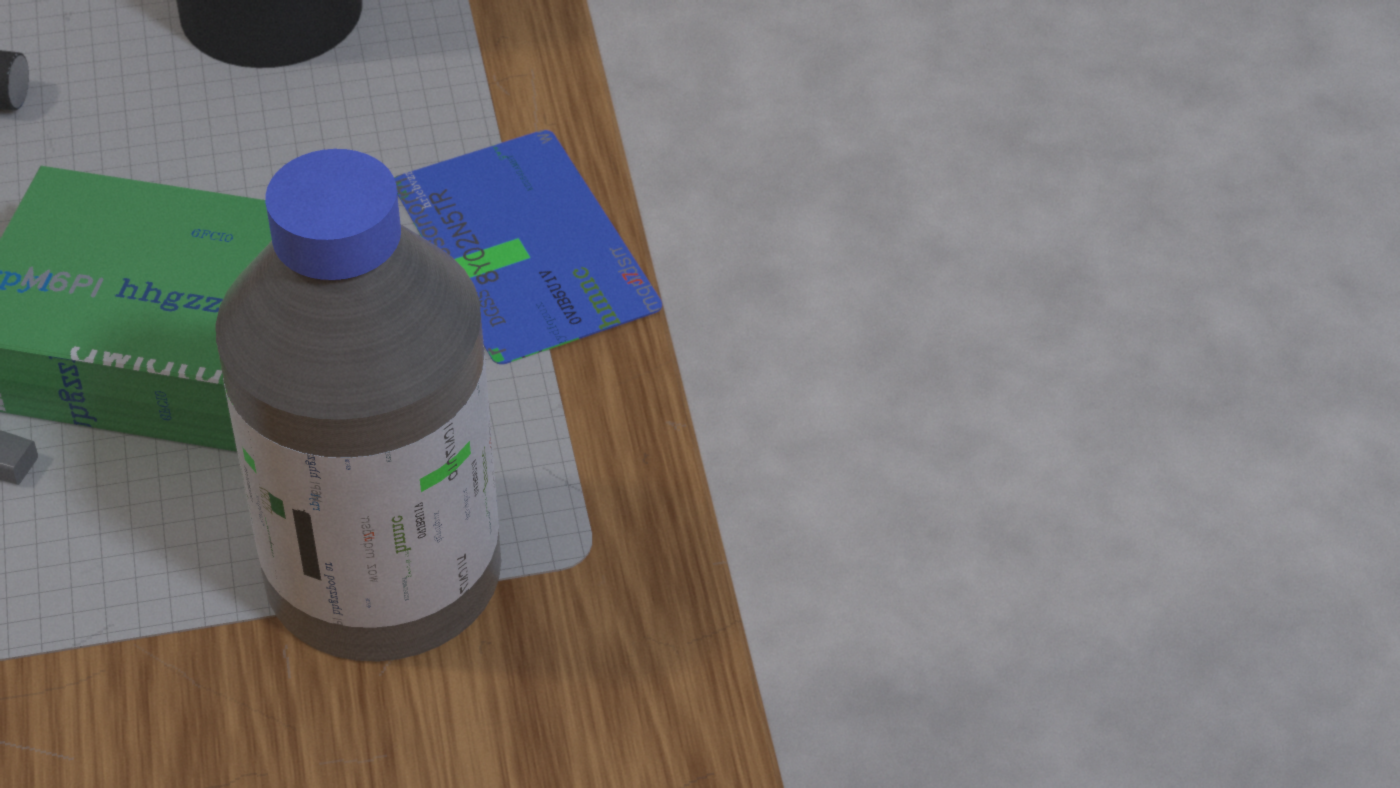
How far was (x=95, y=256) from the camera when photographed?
72.9cm

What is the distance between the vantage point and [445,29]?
2.757ft

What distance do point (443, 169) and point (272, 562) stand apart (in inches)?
7.06

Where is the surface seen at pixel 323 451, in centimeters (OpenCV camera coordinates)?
(-8.9, 1.4, 61.0)

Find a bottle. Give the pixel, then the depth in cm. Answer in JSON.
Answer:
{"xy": [361, 417], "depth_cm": 60.1}

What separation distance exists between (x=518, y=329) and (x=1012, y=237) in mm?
1060

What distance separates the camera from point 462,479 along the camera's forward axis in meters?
0.638

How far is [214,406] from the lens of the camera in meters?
0.706

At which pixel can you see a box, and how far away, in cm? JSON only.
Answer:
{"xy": [122, 303], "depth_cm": 71.7}

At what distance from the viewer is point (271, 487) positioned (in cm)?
63.0

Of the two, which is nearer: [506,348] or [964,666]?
[506,348]

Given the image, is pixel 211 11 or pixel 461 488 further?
pixel 211 11

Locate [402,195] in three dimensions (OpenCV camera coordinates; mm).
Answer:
(-91, -61, 788)

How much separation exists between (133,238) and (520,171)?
125 mm

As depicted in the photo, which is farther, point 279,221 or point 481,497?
point 481,497

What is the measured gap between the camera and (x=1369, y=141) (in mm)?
1840

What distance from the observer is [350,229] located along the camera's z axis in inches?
22.93

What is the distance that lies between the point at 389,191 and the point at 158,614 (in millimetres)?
157

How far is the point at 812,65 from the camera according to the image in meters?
1.890
